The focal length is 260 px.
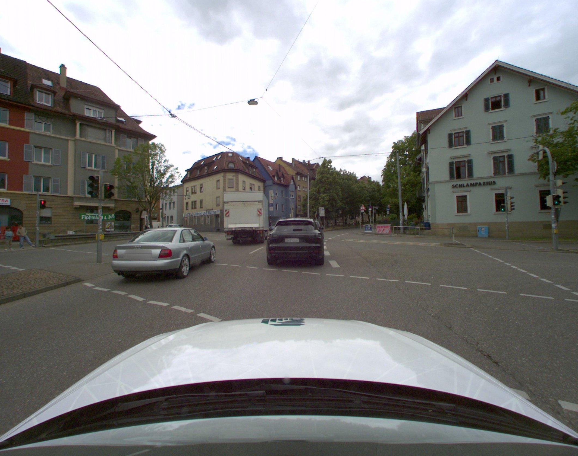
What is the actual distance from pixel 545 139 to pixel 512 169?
404 centimetres

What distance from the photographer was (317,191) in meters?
47.3

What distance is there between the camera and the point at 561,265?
913 centimetres

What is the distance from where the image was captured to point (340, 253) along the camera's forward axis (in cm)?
1196

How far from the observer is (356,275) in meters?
7.27

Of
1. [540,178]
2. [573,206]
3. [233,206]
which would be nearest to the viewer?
[233,206]

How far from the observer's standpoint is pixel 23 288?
17.8ft

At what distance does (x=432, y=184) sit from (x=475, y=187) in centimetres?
374

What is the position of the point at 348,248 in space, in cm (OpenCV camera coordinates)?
(314, 107, 1418)

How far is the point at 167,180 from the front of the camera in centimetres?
2938

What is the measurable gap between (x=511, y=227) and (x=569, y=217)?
387 centimetres

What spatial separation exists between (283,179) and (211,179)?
19.1 m

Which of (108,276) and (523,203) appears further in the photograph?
(523,203)

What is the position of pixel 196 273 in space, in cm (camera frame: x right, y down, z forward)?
(-276, 132, 779)

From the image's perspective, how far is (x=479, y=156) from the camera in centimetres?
2649

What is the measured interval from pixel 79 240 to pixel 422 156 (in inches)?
1652

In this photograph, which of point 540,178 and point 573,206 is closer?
point 540,178

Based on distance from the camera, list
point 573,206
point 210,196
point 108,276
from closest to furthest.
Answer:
point 108,276
point 573,206
point 210,196

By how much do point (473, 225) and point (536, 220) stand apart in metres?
4.53

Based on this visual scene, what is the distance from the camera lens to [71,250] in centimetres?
1476

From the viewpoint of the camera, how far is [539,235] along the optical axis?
2438 centimetres

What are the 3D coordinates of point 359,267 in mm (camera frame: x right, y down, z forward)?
(2204, 1230, 8451)
